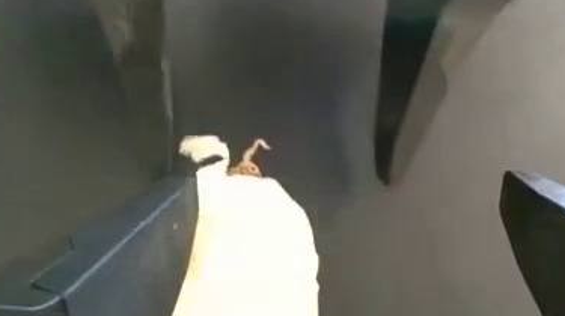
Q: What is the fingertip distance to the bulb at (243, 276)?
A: approximately 0.03 meters
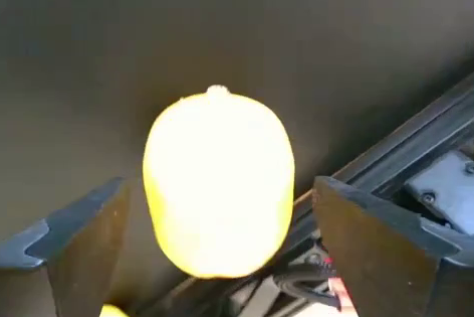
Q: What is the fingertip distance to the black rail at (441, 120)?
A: approximately 0.12 meters
